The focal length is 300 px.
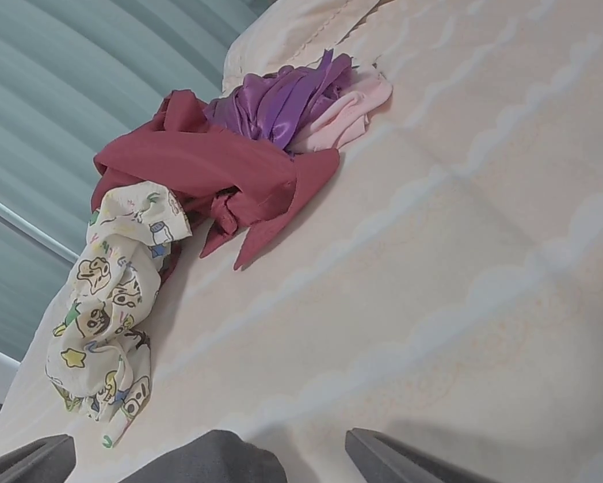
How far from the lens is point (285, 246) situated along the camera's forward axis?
0.225m

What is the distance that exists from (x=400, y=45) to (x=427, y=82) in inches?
4.67

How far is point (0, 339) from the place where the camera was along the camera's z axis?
1558mm

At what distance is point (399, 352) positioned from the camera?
0.126 m

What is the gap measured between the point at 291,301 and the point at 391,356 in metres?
0.075

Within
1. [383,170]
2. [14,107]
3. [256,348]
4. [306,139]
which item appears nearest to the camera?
[256,348]

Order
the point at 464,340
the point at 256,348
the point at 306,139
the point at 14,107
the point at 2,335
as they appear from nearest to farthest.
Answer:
the point at 464,340 → the point at 256,348 → the point at 306,139 → the point at 14,107 → the point at 2,335

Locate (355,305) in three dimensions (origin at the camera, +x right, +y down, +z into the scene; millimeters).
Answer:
(29, 32, 155)

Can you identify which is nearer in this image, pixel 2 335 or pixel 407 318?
pixel 407 318

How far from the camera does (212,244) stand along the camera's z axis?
0.985 feet

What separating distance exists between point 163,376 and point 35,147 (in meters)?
1.593

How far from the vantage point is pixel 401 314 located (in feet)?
0.450

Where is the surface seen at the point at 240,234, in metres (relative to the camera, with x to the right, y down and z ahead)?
(-0.057, -0.007, 0.283)

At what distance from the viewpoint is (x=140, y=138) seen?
246mm

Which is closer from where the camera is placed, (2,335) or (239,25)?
(239,25)

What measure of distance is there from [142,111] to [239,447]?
148.1 centimetres

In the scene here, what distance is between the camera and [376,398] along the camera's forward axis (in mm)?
117

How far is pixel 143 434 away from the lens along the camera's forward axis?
0.174 m

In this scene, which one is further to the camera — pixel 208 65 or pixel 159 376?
pixel 208 65

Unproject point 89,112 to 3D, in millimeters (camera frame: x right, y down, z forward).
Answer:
(-932, -654, 1123)

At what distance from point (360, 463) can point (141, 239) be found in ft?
0.909

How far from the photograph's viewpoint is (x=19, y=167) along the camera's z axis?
1094mm

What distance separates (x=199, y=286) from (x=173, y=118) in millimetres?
193
